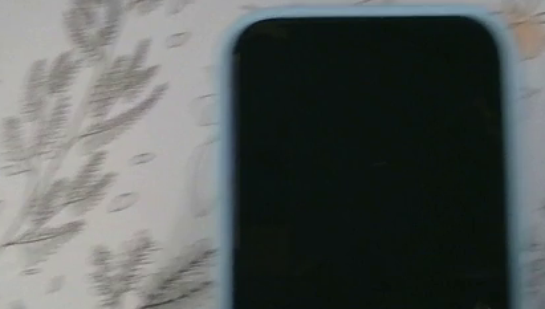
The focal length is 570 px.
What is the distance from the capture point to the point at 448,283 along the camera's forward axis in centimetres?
14.8

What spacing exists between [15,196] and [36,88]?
0.102ft

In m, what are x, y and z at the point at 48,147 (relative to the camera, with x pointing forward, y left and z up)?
(0.153, 0.063, 0.002)

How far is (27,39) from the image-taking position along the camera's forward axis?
0.154 meters

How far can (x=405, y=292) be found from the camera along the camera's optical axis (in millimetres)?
148

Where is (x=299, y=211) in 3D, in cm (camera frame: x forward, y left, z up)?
(14.9, -0.6, -1.5)

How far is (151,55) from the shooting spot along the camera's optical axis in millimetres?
156

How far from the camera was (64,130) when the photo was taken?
15.3 cm

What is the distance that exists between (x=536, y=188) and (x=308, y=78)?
0.068 metres

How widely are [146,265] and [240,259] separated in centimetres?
2.7

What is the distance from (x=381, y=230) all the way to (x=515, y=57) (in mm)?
60

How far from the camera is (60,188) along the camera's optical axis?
152 mm

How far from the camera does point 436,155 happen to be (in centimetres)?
15.1

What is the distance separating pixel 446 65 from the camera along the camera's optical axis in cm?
15.3

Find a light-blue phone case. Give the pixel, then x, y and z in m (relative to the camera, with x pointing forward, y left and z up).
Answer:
[223, 228], at (0.154, 0.014, -0.020)
